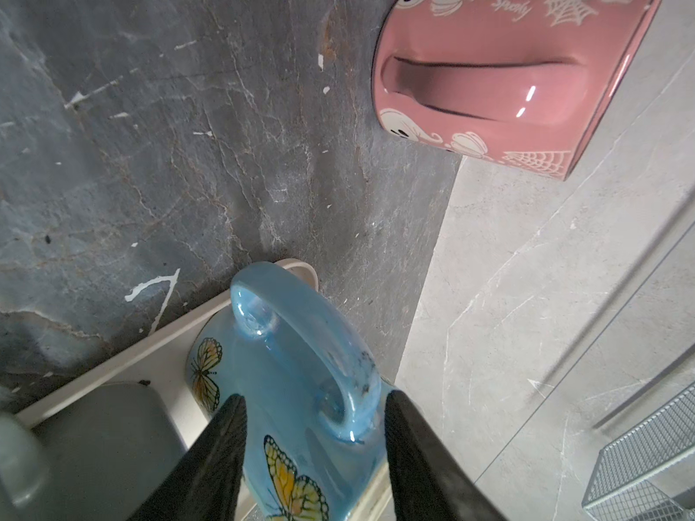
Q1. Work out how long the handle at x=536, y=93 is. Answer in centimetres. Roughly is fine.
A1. 10 centimeters

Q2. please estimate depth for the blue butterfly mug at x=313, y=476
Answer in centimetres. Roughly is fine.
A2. 11 centimeters

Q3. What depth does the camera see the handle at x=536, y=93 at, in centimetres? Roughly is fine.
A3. 10 centimeters

